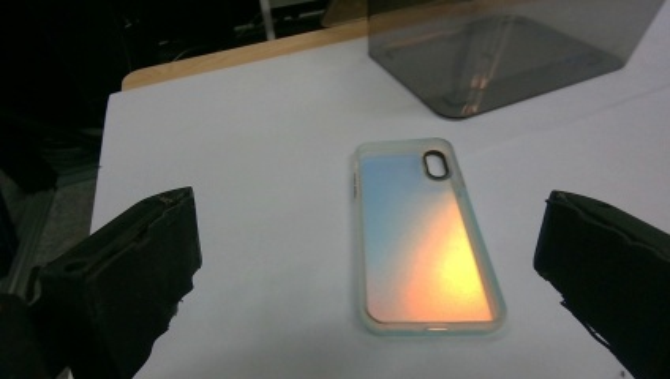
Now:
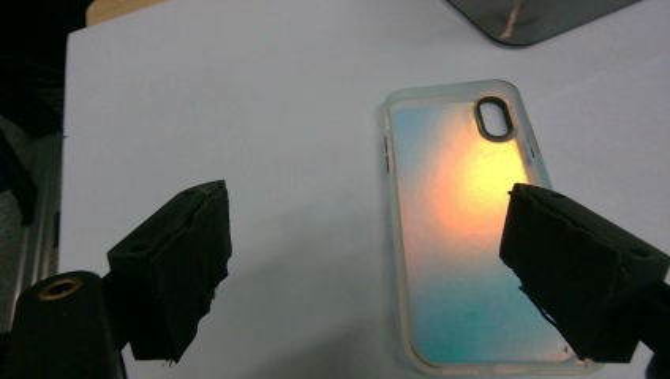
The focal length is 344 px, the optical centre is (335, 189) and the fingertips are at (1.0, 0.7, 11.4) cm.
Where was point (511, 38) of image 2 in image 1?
[450, 112]
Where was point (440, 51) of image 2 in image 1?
[398, 119]
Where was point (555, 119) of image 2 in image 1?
[479, 167]
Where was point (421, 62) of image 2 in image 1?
[383, 126]
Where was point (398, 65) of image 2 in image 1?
[367, 127]
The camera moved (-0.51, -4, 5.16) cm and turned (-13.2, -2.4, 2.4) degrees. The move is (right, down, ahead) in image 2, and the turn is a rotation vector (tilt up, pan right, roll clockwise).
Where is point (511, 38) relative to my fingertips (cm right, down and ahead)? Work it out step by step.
In image 1: (450, 112)
Lens distortion: small
Corrected for the turn = (450, 112) rotated by (13.2, 2.4, -2.4) degrees = (472, 15)
Shift in x = 472 − 511 = -39 px
Pixels from centre = 472 − 335 = 137 px
Depth = (focal length × move right − pixels from centre × move ahead) / shift = (344 × (-0.51) − 137 × 5.16) / (-39) = (-175.44 − 706.92) / (-39) = -882.36 / (-39) = 22.6 cm
Right of the camera ≈ 11.7 cm
Down from the camera ≈ -10.0 cm
From the fingertips = (right, down, depth) − fingertips = (11.7, -10.0, 22.6) − (1.0, 0.7, 11.4) = (10.7, -10.7, 11.2) cm
Between the fingers? no
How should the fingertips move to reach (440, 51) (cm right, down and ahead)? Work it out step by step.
In image 1: (398, 119)
Lens distortion: small
Corrected for the turn = (398, 119) rotated by (13.2, 2.4, -2.4) degrees = (414, 26)
Shift in x = 414 − 440 = -26 px
Pixels from centre = 414 − 335 = 79 px
Depth = (focal length × move right − pixels from centre × move ahead) / shift = (344 × (-0.51) − 79 × 5.16) / (-26) = (-175.44 − 407.64) / (-26) = -583.08 / (-26) = 22.4 cm
Right of the camera = (x − centre x) × depth / focal length = (440 − 335) × 22.4 / 344 = 6.8 cm
Down from the camera = (y − centre y) × depth / focal length = (51 − 189) × 22.4 / 344 = -9.0 cm
From the fingertips = (right, down, depth) − fingertips = (6.8, -9.0, 22.4) − (1.0, 0.7, 11.4) = (5.8, -9.7, 11.0) cm
Between the fingers? no
